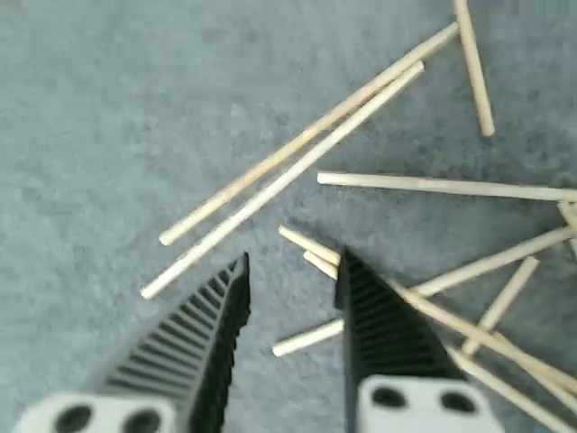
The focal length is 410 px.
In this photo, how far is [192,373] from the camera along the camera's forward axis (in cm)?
8.5

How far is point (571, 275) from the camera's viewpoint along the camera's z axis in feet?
0.643

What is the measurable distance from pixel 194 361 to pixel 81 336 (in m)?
0.184

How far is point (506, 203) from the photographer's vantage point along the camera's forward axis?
20.2cm

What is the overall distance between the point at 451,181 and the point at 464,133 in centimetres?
2.5

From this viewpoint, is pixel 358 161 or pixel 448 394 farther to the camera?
pixel 358 161

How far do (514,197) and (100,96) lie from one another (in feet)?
0.760

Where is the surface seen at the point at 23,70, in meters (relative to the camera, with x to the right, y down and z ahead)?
(-0.161, -0.091, 0.249)

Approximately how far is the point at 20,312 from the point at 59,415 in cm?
22.0

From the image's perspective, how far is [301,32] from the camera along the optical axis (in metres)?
0.220

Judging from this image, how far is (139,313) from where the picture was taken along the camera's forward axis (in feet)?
0.760

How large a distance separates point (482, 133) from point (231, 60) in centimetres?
13.8

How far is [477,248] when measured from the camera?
0.203 meters

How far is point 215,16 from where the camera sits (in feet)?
0.753

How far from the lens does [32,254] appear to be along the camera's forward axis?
0.247m

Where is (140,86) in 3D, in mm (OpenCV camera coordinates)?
(-85, -77, 235)

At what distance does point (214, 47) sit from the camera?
22.8 centimetres

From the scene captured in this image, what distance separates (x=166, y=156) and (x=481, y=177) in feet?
0.553

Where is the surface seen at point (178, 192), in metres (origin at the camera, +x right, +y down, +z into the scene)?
(-0.061, -0.015, 0.229)

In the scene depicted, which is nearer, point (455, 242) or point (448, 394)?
point (448, 394)
